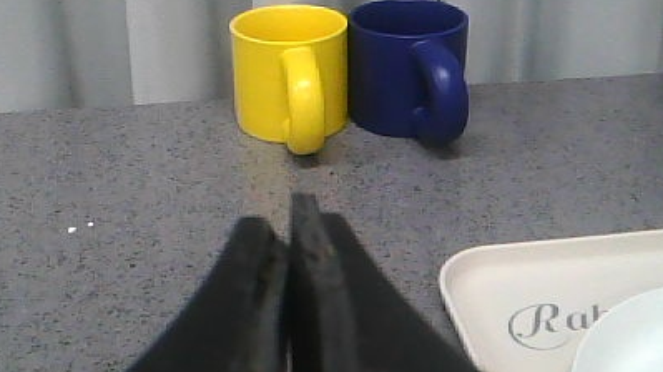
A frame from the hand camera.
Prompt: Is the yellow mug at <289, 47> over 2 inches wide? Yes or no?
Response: yes

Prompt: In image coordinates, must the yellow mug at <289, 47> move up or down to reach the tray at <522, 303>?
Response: down

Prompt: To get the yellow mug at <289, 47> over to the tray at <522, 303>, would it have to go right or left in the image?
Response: right

